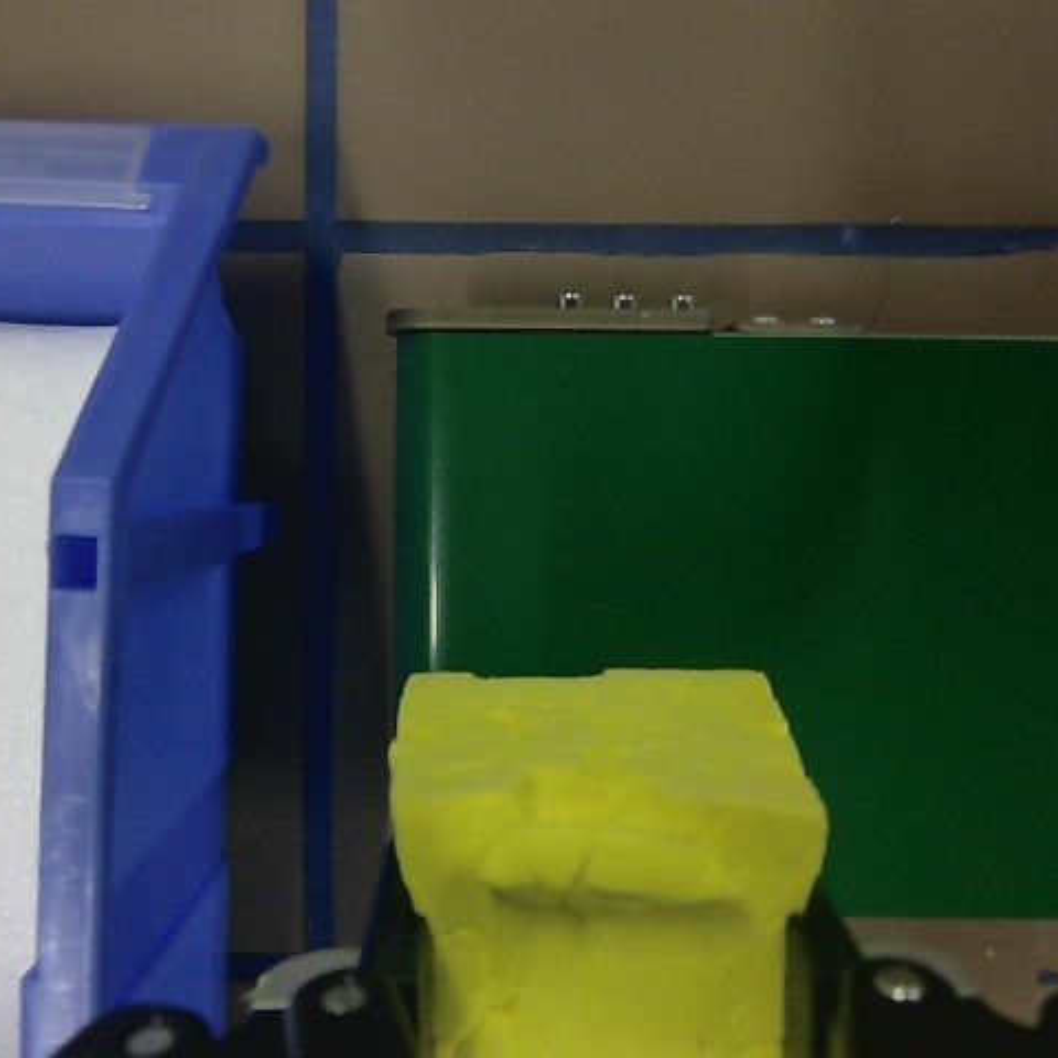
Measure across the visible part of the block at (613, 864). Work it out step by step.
True span ≈ 5.3 cm
Endpoints: (400, 864), (823, 864)
Span in pixels = 823 − 400 = 423 px
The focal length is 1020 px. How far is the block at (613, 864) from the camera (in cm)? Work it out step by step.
Depth = focal length × true span ÷ span in pixels = 1020 × 5.3 ÷ 423 = 12.8 cm
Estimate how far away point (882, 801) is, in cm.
24.3
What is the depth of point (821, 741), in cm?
24.2
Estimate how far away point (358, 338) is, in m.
0.306
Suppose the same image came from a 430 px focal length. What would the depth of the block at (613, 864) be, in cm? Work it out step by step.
Depth = focal length × true span ÷ span in pixels = 430 × 5.3 ÷ 423 = 5.4 cm
